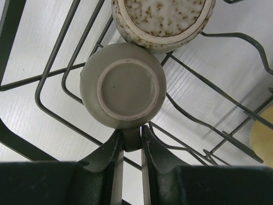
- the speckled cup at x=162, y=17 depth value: 0.115 m.
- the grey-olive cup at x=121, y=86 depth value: 0.118 m.
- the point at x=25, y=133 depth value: 0.251 m.
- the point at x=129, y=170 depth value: 0.259 m.
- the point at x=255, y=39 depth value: 0.172 m.
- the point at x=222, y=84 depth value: 0.193 m.
